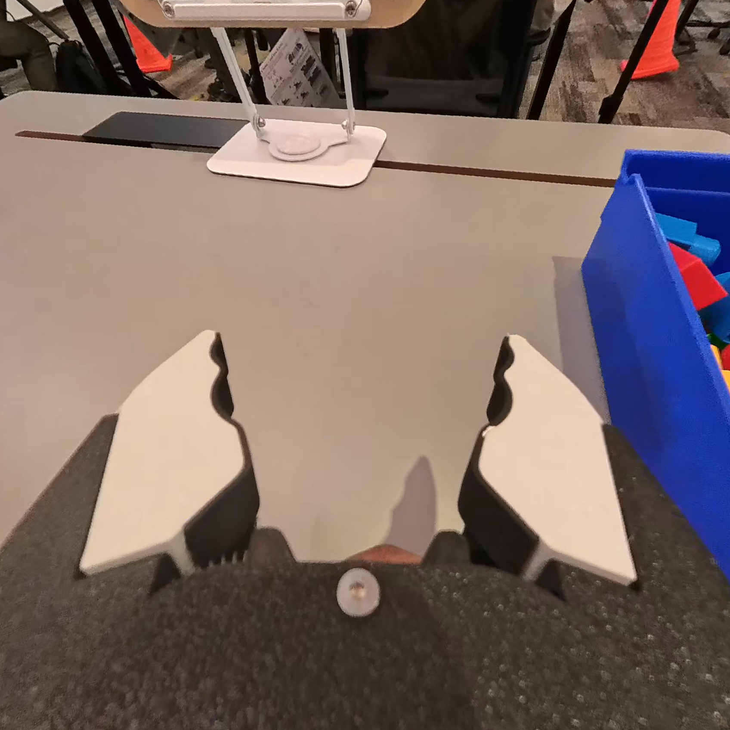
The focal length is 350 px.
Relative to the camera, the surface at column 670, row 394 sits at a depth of 0.18m.
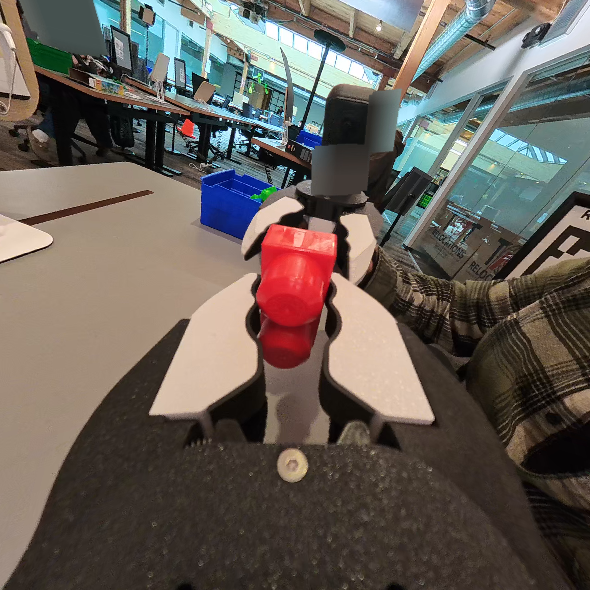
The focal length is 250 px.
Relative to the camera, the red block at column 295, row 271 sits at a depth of 0.10m.
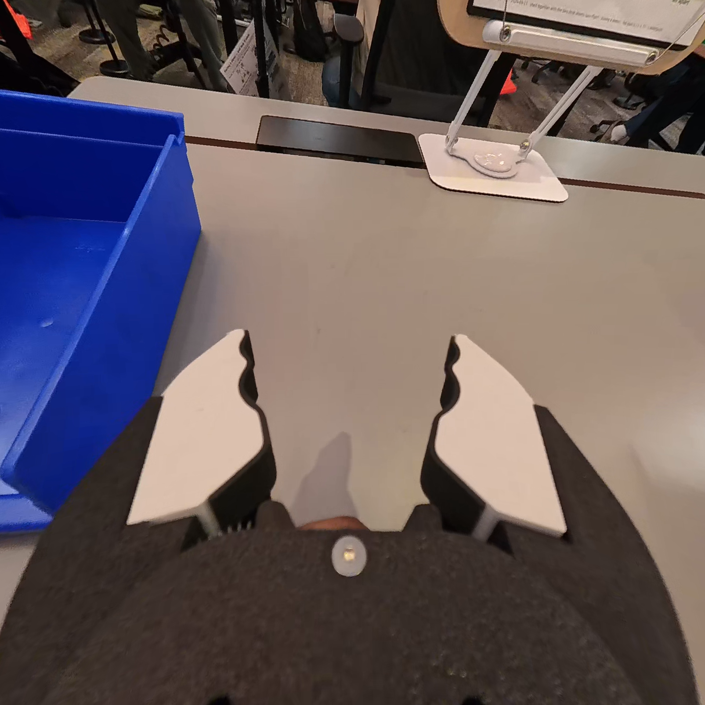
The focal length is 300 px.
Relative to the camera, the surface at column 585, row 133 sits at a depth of 2.62m.
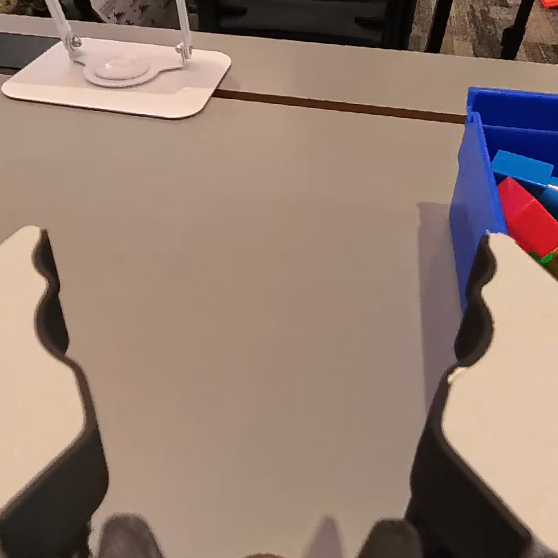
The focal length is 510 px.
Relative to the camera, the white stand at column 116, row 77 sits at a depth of 0.55m.
